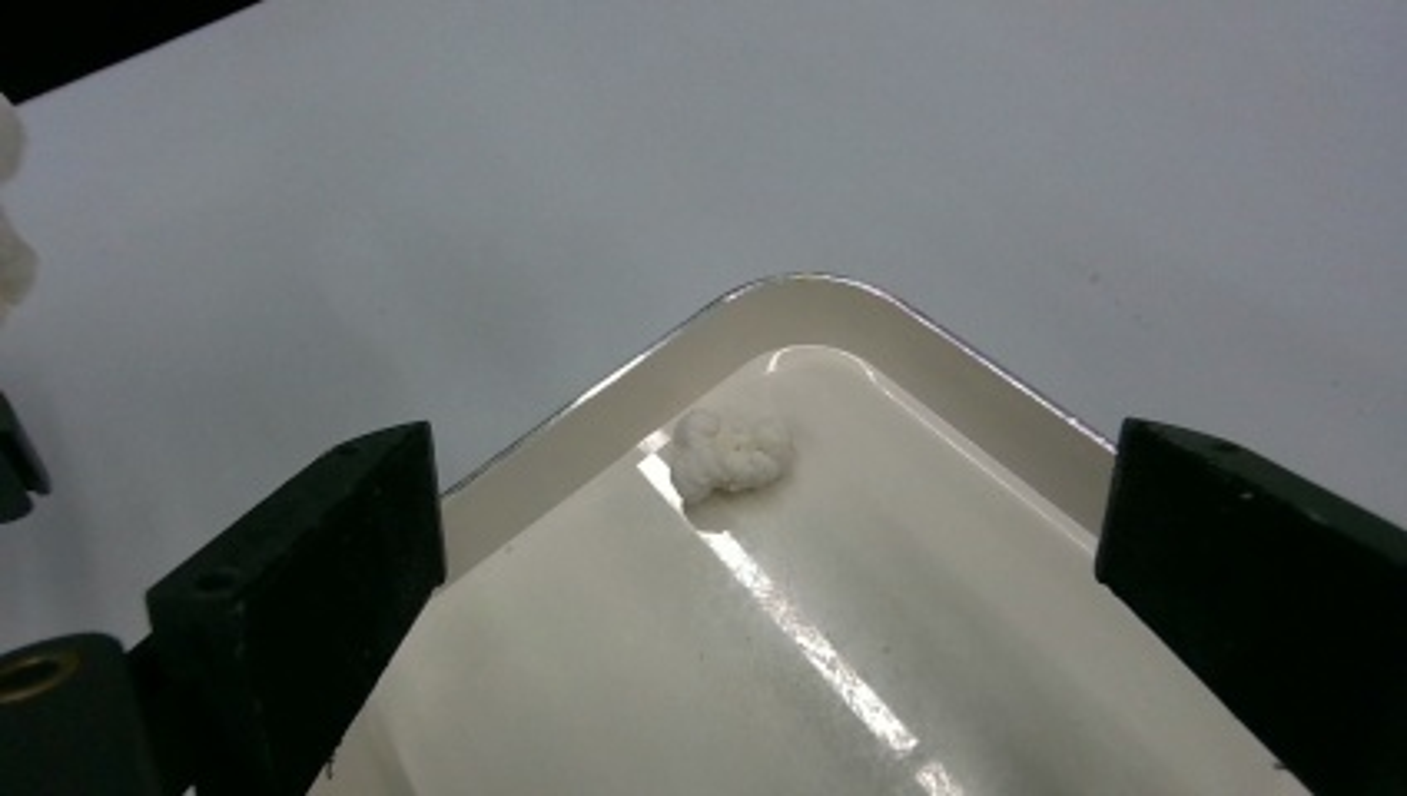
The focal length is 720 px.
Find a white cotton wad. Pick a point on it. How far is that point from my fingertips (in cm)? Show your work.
Where the fingertips would meet: pixel (758, 452), depth: about 11.2 cm
White cotton wad: pixel (731, 456), depth: about 14.8 cm
Forward = object depth - fingertip depth = 14.8 - 11.2 = 3.6 cm
Right of the fingertips: about -0.3 cm
Down from the fingertips: about 0.3 cm
Distance = sqrt(forward^2 + right^2 + down^2) = sqrt(3.6^2 + (-0.3)^2 + 0.3^2) = 3.6 cm
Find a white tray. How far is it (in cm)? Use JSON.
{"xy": [847, 635], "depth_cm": 13.6}
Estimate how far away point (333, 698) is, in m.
0.068
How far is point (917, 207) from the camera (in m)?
0.201
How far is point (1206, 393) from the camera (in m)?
0.155
